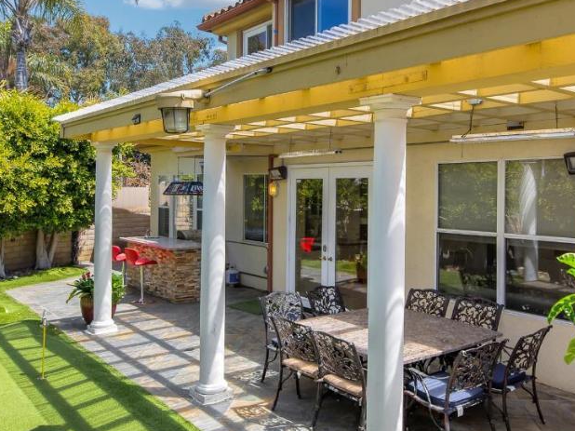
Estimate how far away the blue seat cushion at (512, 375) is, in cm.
596.9
